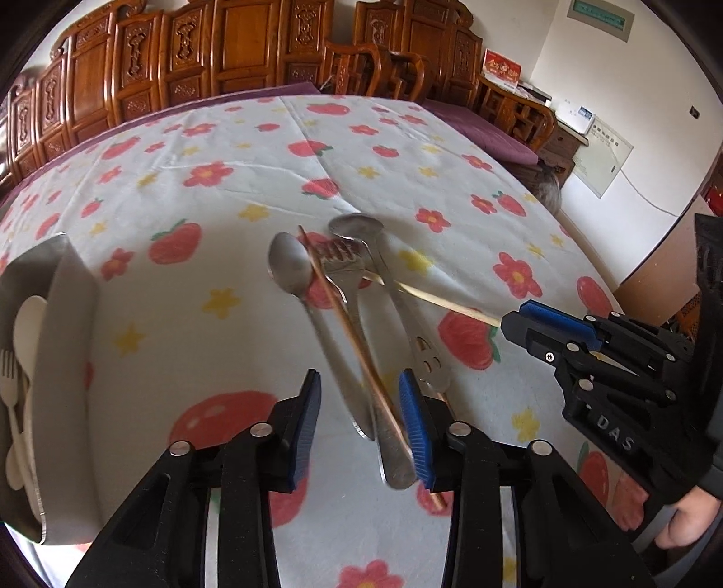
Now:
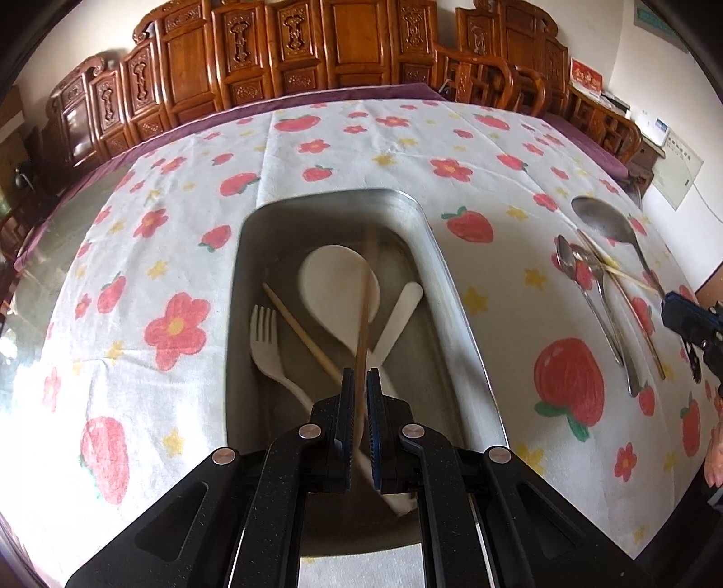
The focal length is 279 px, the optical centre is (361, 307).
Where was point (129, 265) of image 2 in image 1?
out of view
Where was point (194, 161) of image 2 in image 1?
[40, 199]
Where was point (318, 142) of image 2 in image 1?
[115, 169]
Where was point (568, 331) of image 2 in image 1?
[248, 380]
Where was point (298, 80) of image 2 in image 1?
[184, 90]
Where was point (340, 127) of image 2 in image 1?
[145, 147]
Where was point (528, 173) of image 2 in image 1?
[322, 157]
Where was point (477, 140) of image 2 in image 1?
[280, 131]
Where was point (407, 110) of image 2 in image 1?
[229, 112]
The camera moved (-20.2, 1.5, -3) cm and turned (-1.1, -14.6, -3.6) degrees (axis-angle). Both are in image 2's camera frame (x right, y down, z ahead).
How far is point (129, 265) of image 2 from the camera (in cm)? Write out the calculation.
Same point in image 1: out of view, so can't triangulate
Depth ≈ 22.9 cm
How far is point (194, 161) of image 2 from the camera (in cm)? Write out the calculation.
Same point in image 1: (40, 199)
Lens distortion: too large to triangulate
Depth ≈ 34.4 cm
